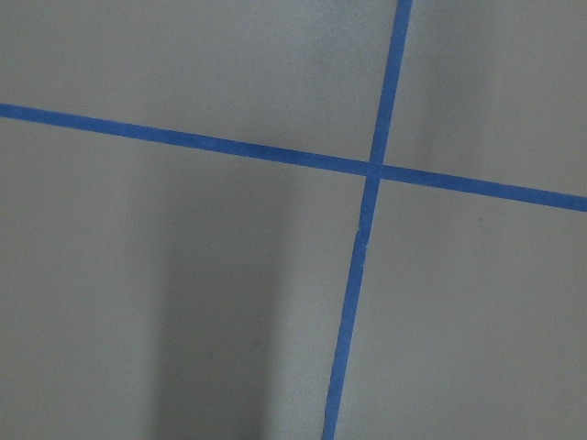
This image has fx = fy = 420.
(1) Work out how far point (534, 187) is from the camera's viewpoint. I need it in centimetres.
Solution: Roughly 29.3 centimetres
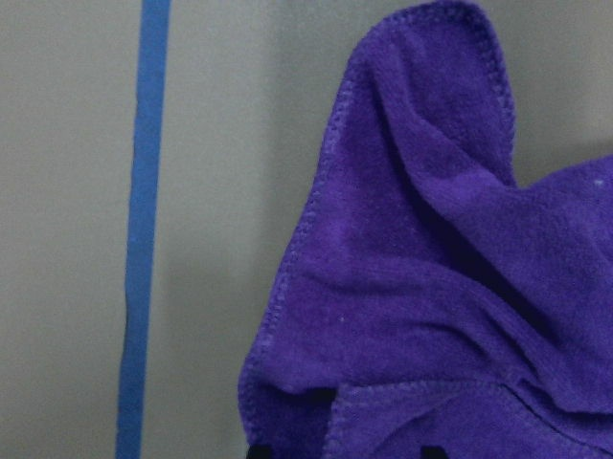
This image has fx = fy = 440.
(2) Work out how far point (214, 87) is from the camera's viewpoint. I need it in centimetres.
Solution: Roughly 15.9 centimetres
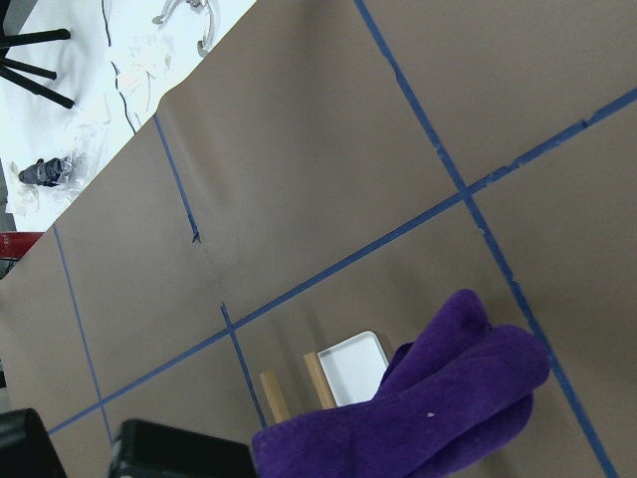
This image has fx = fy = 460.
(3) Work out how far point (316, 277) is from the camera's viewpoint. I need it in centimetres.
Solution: Roughly 61.5 centimetres
